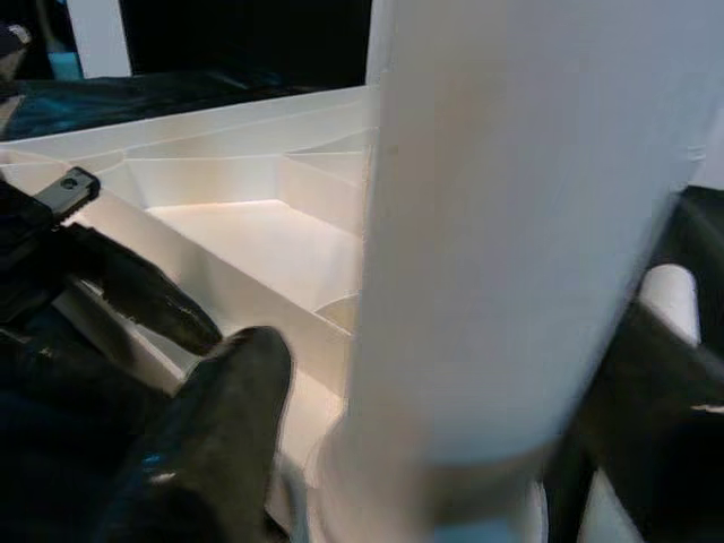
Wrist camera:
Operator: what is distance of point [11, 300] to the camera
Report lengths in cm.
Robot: 16.1 centimetres.
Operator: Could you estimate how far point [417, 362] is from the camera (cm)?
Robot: 6.8 centimetres.
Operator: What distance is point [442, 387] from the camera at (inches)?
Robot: 2.7 inches.
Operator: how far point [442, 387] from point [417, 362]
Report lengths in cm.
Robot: 0.5 centimetres.
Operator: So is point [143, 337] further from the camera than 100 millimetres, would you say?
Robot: Yes.
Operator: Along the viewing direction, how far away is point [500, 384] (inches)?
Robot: 2.6 inches.
